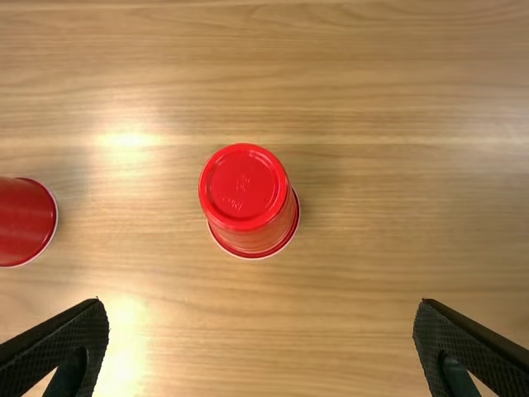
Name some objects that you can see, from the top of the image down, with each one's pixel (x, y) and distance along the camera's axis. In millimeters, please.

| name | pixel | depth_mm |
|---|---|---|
| red plastic cup | [249, 202] | 219 |
| red plastic cup | [29, 215] | 307 |

